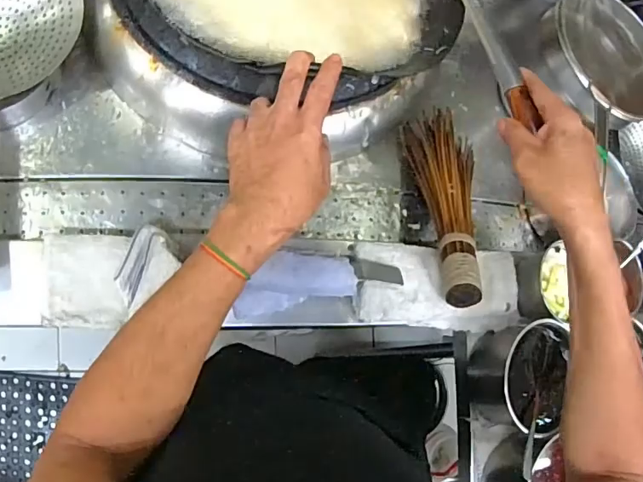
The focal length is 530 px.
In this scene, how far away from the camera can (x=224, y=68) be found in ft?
1.92

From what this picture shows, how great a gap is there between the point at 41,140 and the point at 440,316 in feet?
1.82

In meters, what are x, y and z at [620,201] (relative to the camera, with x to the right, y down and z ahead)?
(0.506, -0.078, 0.787)

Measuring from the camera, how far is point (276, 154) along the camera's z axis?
0.43 m

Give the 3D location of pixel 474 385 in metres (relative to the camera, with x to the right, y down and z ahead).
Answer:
(0.217, 0.198, 0.697)

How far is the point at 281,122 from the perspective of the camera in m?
0.43

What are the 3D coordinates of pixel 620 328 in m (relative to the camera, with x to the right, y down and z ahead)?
(0.243, 0.064, 0.372)

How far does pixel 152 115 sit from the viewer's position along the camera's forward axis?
65.2cm

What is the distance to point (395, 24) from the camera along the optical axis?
0.59 m

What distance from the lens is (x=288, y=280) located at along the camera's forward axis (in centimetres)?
57.0

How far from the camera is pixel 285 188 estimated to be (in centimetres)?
42.1

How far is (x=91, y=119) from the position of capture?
0.62m

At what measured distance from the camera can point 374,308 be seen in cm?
61.6
